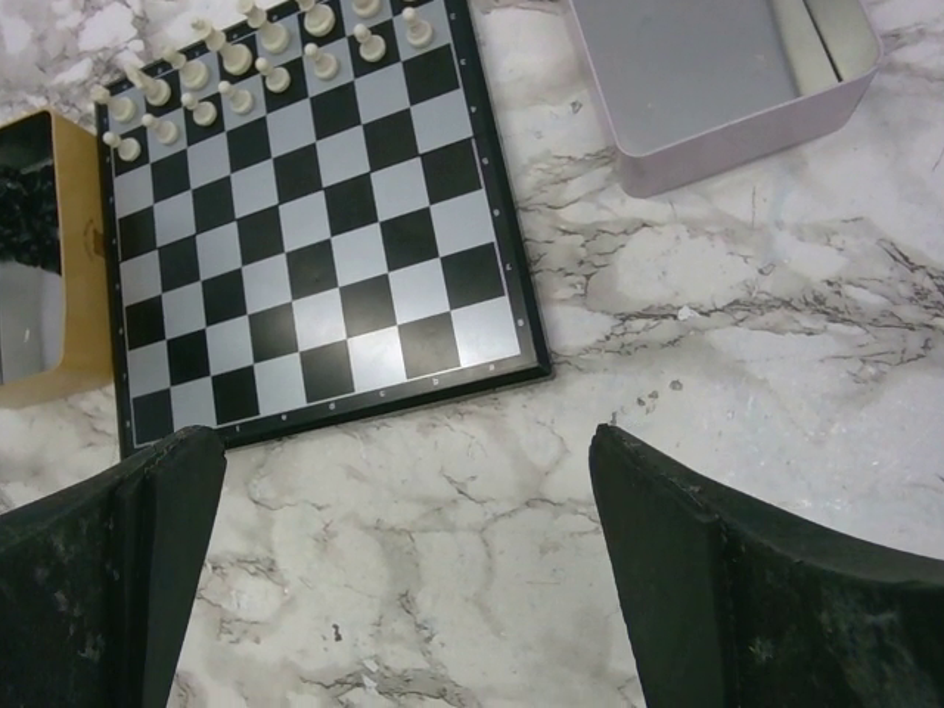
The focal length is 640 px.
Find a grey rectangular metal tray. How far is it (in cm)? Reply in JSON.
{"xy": [711, 75], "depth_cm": 33.8}
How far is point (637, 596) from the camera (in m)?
0.12
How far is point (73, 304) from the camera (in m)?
0.41
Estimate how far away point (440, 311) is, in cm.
35.3
